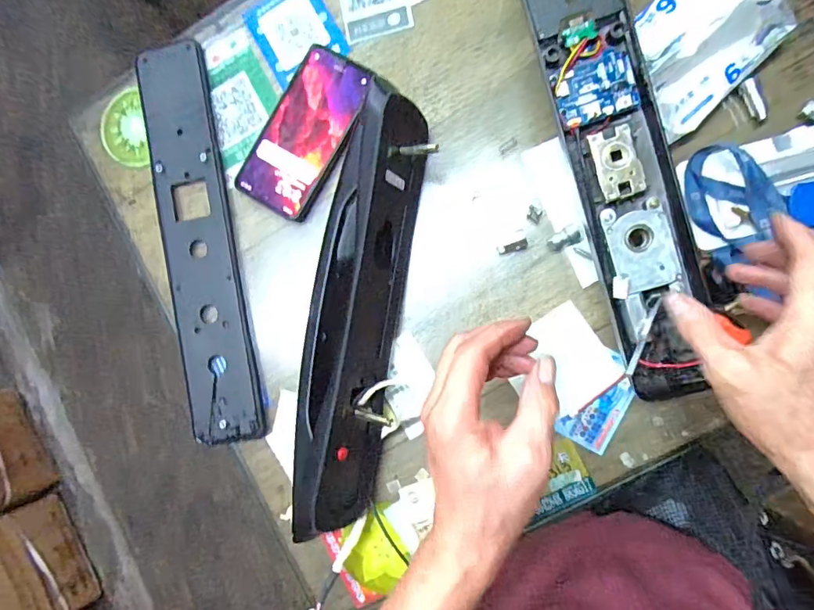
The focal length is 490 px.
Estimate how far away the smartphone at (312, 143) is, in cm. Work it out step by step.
Edge pixels: (347, 58), (265, 206)
Real size parallel to the image plane ≈ 16.5 cm
Apparent size = √((347 - 265)² + (206 - 58)²) = 169 px
Depth = focal length · real size / apparent size = 490 · 16.5 / 169 = 47.8 cm
